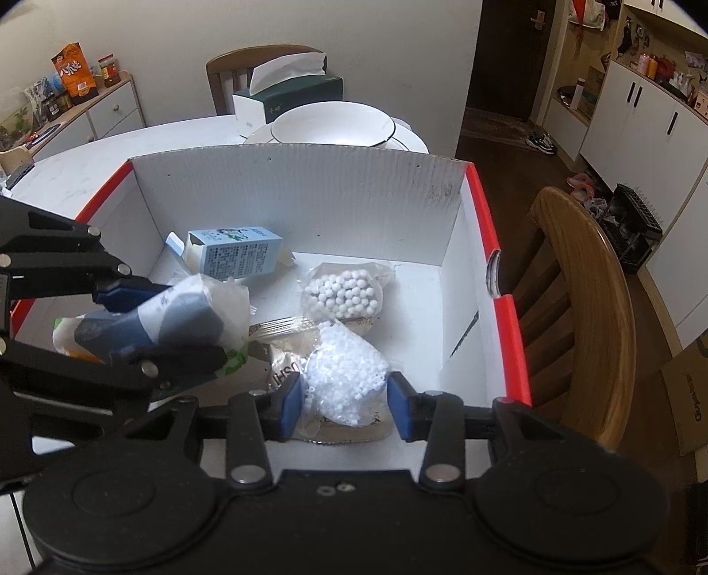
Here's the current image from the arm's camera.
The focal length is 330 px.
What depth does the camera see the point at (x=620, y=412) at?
0.168 meters

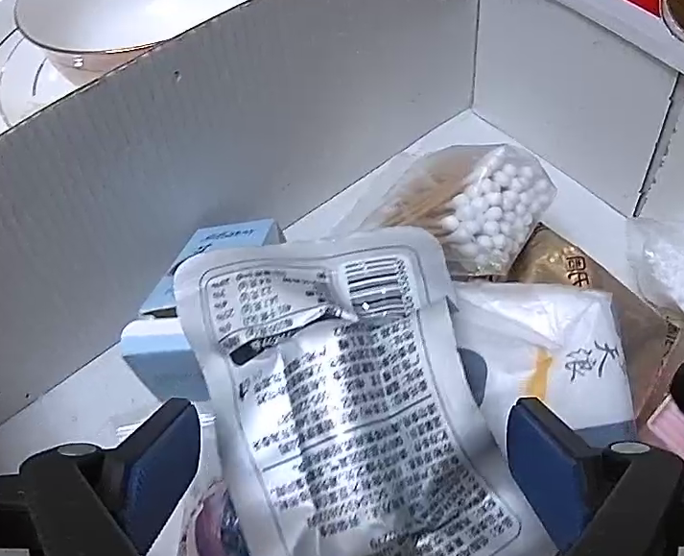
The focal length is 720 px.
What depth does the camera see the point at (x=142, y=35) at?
0.307 meters

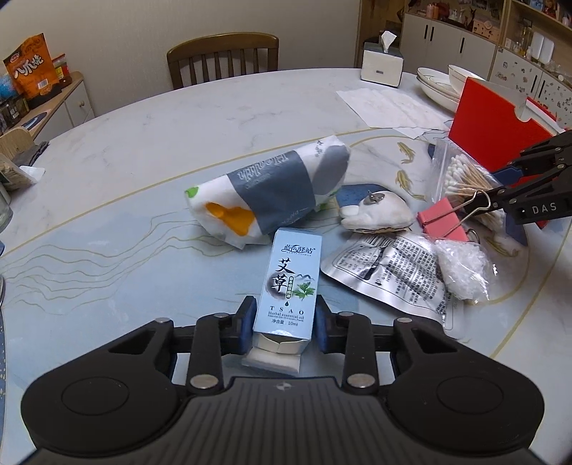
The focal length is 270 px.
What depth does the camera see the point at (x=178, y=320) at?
0.165 meters

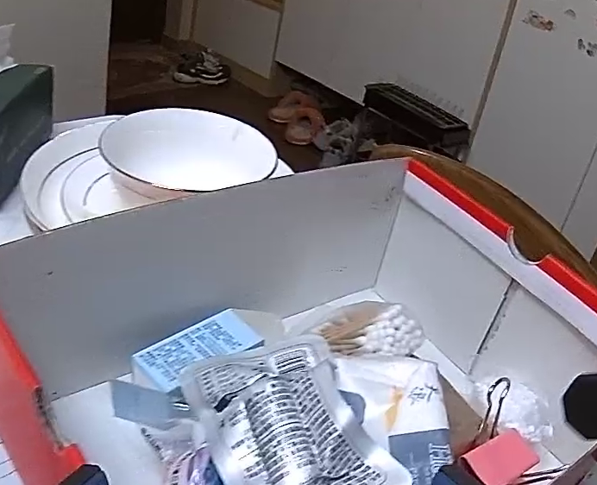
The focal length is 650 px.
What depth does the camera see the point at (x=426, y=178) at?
0.401 meters

